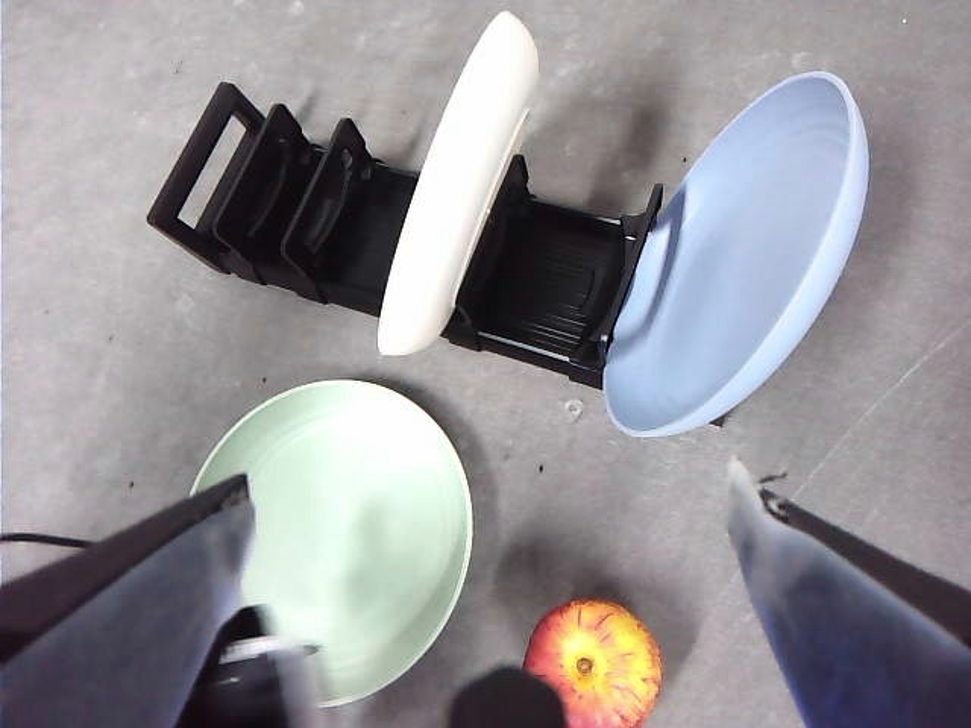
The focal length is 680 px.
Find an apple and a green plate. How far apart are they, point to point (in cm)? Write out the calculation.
Apple: at (592, 651), depth ~ 34.2 cm
Green plate: at (358, 489), depth ~ 45.8 cm
Gap across the image ~ 15.2 cm
Depth gap = 45.8 - 34.2 = 11.6 cm
Total distance = sqrt(gap across the image**2 + depth gap**2) = sqrt(15.2**2 + 11.6**2) = 19.1 cm
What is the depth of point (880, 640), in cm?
9.0
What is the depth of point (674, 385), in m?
0.365
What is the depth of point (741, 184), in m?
0.389
